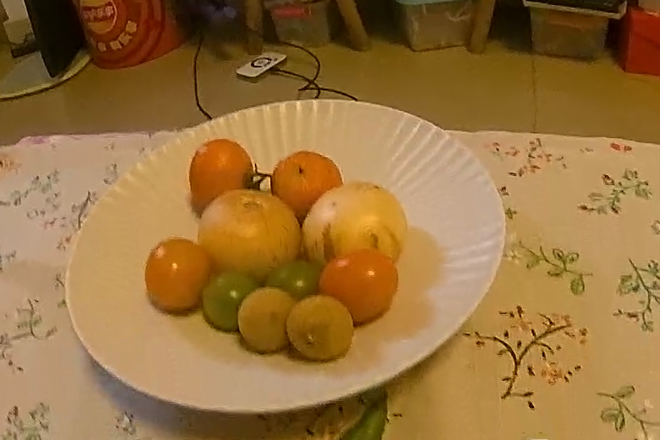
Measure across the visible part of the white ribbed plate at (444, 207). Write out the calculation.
Real span ≈ 20.6 cm
Edge pixels: (68, 311), (501, 203)
Span in pixels = √((501 − 68)² + (311 − 203)²) = 446 px
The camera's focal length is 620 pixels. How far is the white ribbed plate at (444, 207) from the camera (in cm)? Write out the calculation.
Distance = focal length × real span / span in pixels = 620 × 20.6 / 446 = 28.6 cm
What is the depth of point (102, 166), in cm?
41.8
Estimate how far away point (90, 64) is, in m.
1.327
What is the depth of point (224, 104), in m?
1.072
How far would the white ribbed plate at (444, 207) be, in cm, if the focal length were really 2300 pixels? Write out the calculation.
Distance = focal length × real span / span in pixels = 2300 × 20.6 / 446 = 106.2 cm
